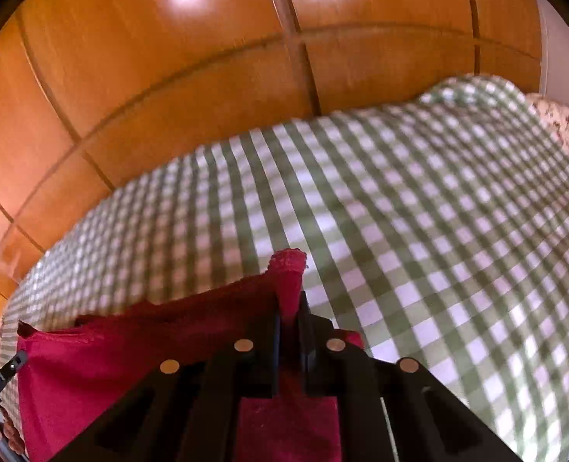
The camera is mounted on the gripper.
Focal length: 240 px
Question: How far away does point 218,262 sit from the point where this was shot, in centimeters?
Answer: 20.5cm

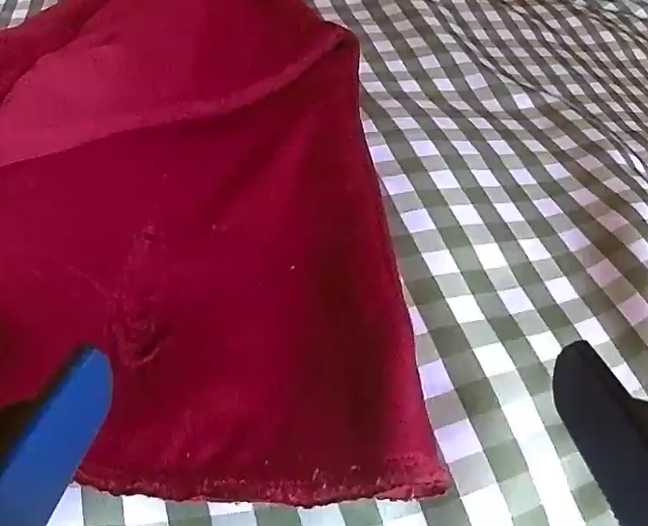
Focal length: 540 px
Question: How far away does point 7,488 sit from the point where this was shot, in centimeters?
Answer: 6.6cm

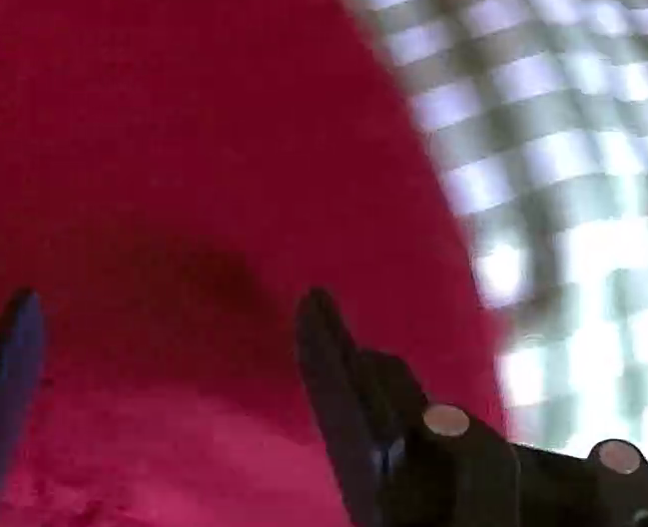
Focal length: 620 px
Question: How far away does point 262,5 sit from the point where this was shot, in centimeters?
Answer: 19.6cm

